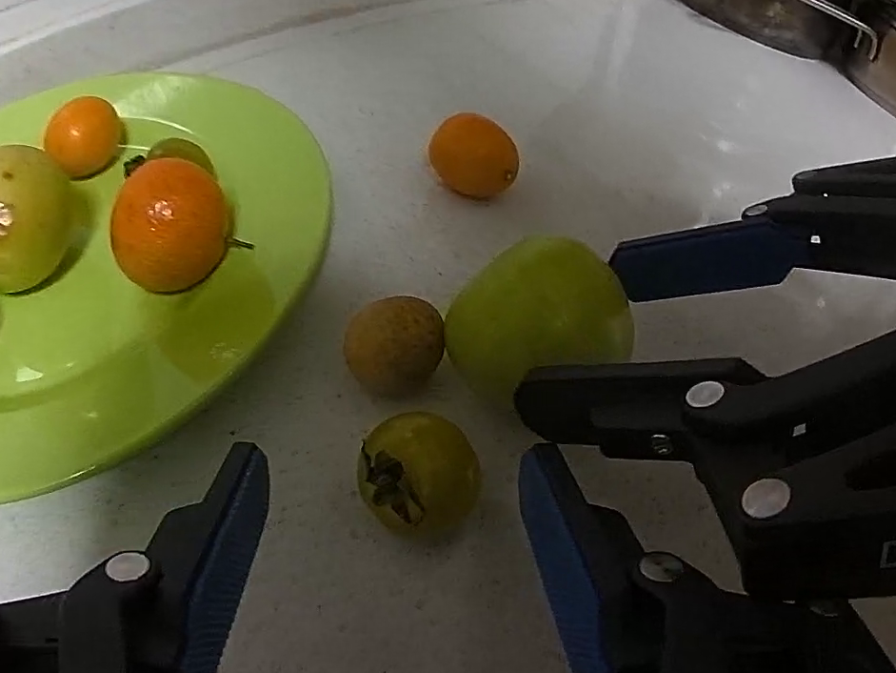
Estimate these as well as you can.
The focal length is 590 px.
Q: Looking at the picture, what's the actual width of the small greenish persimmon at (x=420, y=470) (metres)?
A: 0.030 m
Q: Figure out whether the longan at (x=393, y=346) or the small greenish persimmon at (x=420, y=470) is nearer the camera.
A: the small greenish persimmon
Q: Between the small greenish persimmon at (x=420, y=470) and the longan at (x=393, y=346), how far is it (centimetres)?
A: 3.8 cm
